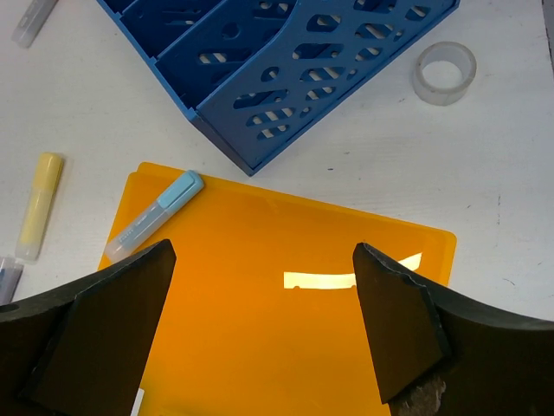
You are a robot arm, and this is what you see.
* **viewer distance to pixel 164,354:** 30.5 cm
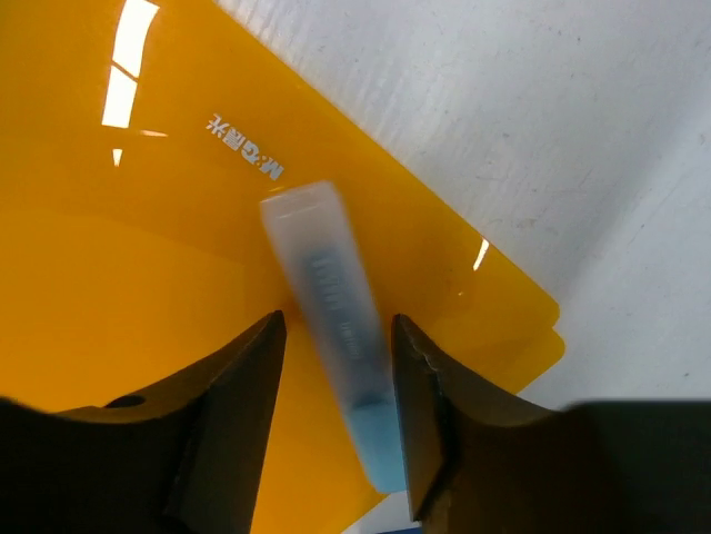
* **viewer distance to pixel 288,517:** 18.6 cm
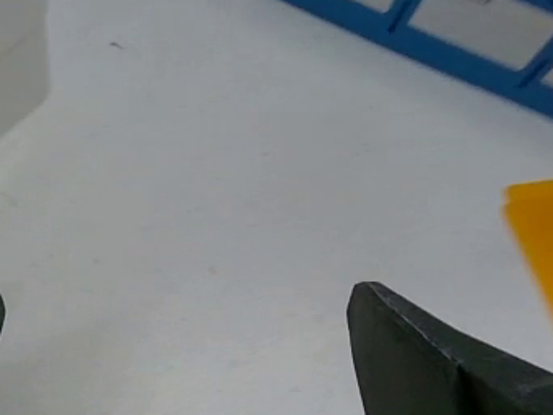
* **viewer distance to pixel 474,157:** 47.6 cm
